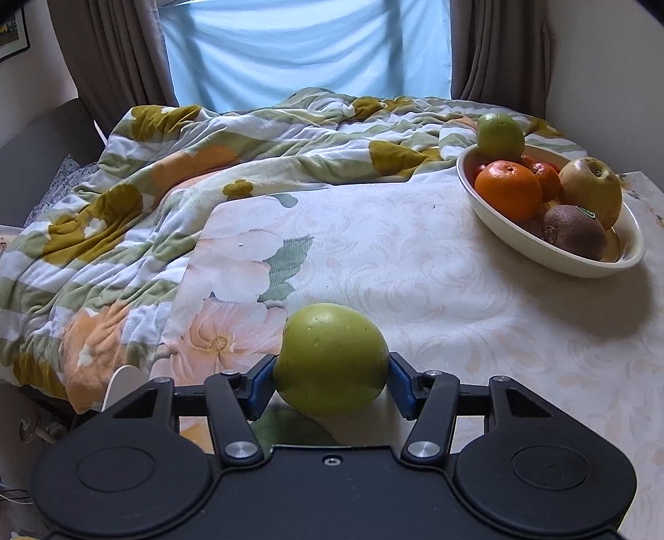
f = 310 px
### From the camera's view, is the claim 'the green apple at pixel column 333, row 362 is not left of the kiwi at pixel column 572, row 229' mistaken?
yes

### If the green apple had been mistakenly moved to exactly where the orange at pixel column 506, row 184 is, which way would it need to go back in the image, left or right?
left

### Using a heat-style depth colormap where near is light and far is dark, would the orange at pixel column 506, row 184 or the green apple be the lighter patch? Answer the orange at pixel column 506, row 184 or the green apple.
the green apple

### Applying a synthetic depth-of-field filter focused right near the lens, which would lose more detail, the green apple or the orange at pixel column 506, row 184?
the orange

